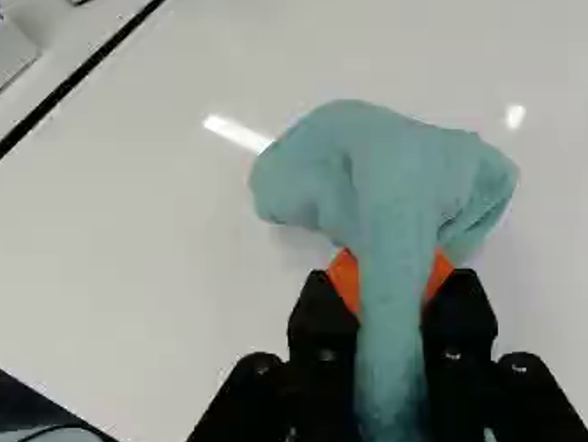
Question: what depth is the green towel at pixel (387,161) at
(in m)
Answer: about 0.139 m

Question: Along the viewing direction, how far away is the point at (415,205) in m?
Answer: about 0.132 m

Question: How much extra depth does the point at (110,27) have over the point at (226,60) in m?
Answer: about 0.117 m

